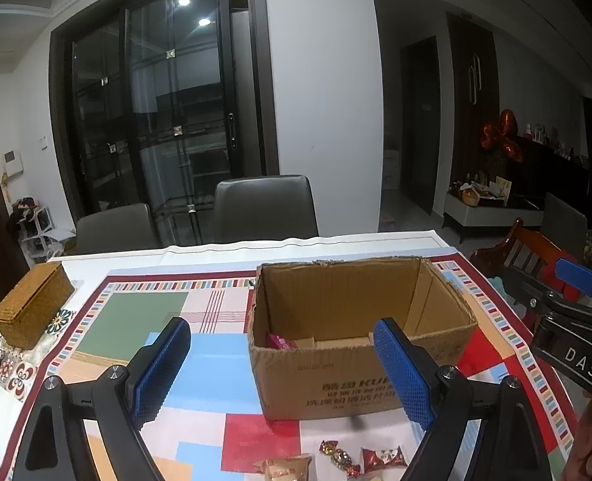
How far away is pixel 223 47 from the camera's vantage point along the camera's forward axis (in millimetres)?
1055

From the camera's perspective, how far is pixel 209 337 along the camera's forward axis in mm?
391

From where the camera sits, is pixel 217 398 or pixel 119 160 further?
pixel 119 160

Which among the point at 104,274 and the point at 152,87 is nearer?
the point at 104,274

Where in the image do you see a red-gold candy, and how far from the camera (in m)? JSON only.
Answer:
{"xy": [337, 456], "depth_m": 0.202}

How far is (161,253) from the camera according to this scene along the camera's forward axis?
2.174 ft

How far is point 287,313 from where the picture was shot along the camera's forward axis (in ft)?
1.151

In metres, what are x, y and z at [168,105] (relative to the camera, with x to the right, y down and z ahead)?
(-0.729, -0.800, 1.200)

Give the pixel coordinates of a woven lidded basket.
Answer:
(34,305)

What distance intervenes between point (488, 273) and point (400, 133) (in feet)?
9.982

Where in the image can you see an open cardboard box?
(362, 342)

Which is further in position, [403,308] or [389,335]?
[403,308]

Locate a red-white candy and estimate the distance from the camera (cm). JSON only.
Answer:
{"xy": [384, 458], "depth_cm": 19.0}

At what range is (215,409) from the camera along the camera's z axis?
0.890 feet

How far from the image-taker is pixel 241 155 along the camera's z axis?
1380 millimetres

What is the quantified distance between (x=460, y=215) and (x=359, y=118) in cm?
146.2

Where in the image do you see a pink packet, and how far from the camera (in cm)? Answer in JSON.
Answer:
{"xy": [281, 342], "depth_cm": 31.1}

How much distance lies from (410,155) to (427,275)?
3238 millimetres

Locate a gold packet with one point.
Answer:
(285,477)

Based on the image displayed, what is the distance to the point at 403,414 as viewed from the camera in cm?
25.3

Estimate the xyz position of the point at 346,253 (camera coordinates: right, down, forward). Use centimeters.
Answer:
(12.5, 3.3, 62.1)

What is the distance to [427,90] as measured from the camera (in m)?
2.260

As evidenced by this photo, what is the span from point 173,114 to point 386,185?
293.4cm
